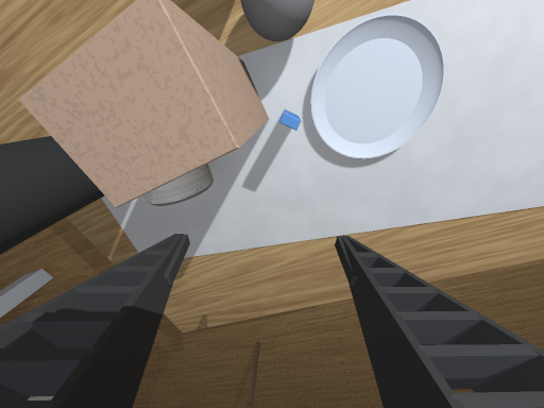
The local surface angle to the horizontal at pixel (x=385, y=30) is 26 degrees.
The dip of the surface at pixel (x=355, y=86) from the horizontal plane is 0 degrees.
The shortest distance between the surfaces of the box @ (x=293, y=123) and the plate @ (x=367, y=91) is 1.6 cm.
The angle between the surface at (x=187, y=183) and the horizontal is 45 degrees.
